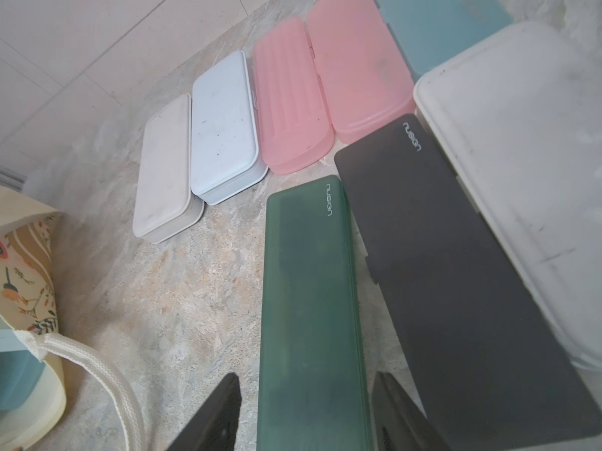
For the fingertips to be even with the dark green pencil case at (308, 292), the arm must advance 8 centimetres.
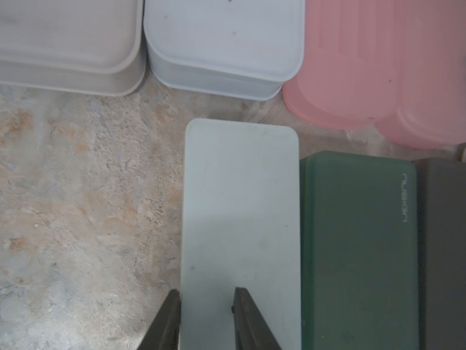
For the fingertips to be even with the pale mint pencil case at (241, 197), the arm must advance 2 centimetres.
